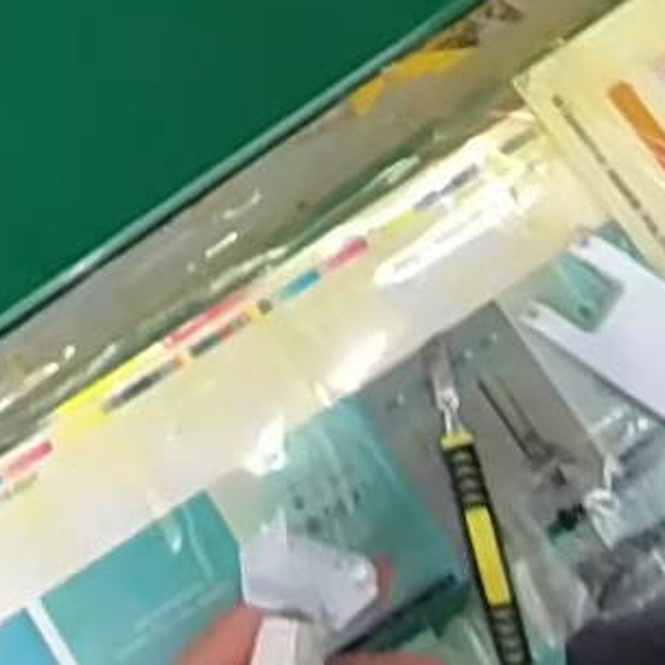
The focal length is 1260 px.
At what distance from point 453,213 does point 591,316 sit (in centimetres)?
5.8

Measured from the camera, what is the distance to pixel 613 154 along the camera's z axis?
0.431m

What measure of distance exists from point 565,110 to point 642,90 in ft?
0.093

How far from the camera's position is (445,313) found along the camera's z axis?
427mm

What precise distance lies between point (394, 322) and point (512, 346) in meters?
0.041

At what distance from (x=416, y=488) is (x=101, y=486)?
0.341ft

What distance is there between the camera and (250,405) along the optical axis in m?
0.428

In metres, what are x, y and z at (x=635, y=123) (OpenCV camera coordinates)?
(0.106, -0.073, 0.432)

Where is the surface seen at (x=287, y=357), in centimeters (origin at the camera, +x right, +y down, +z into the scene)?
(-1.5, 0.8, 42.8)

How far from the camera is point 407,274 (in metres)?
0.428

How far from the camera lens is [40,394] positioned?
432 millimetres

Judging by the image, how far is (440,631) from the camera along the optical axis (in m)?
0.415

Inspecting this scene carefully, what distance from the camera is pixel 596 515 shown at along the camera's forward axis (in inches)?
16.41

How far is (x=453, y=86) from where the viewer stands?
0.437 meters

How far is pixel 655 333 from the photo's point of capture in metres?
0.412

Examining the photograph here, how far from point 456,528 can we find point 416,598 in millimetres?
26

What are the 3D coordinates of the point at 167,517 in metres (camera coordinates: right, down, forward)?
(-0.054, 0.060, 0.424)

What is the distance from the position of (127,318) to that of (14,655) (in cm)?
11.4
